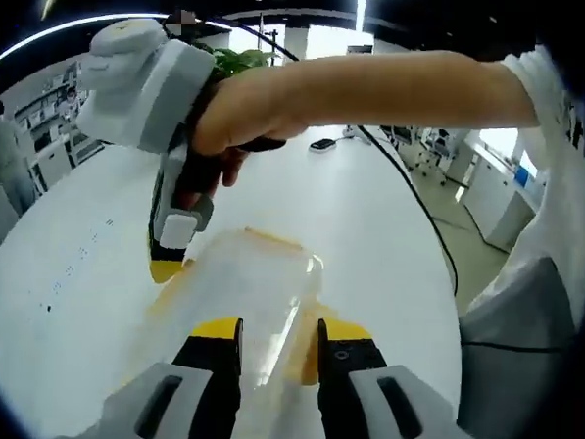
Q1. Which is the more faraway one, the yellow latch at (x=266, y=239) or the spot at pixel (x=268, y=401)?
A1. The yellow latch at (x=266, y=239)

Q2. How far is the spot at pixel (x=141, y=209) from where the picture was taken?
A2. 12.7 in

Q3. Can you tell if the spot at pixel (x=209, y=340) is more than 6 in away from the camera? Write 1 for yes and 0 for no.
A3. 0

Q4. Depth ordering question: the spot at pixel (x=228, y=119) in front of the spot at pixel (x=274, y=326) relative to the camera? Write 1 for yes and 0 for no.
A4. 1

Q5. Distance of the yellow latch at (x=266, y=239) relative to the spot at pixel (x=112, y=192)?
A5. 16.5 in

Q6. does the spot at pixel (x=112, y=192) sit closer to the lens than the spot at pixel (x=241, y=150) does
Write 1 for yes and 0 for no.
A6. 0

Q7. The spot at pixel (x=209, y=340) and the spot at pixel (x=241, y=150): distance?
A7. 5.6 in

